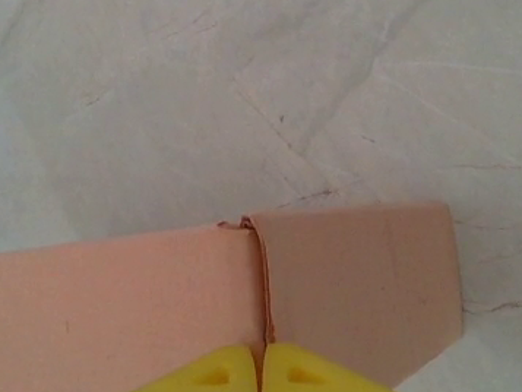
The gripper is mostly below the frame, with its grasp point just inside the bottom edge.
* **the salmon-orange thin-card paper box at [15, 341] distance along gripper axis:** 0.03 m
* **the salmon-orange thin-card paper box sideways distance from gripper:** left by 0.06 m
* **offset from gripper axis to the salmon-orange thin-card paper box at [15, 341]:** left by 0.06 m, down by 0.02 m
